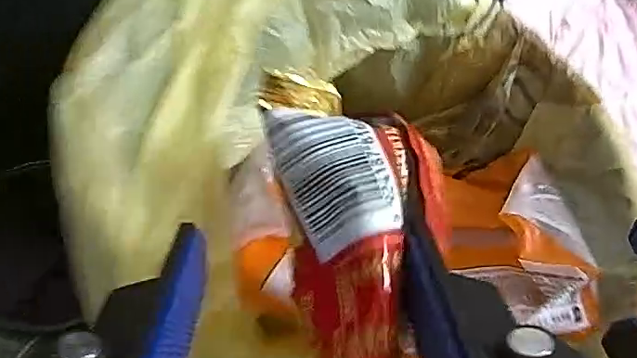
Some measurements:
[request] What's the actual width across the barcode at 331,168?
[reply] 2.3 cm
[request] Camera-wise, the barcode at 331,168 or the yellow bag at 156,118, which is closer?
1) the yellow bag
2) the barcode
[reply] 2
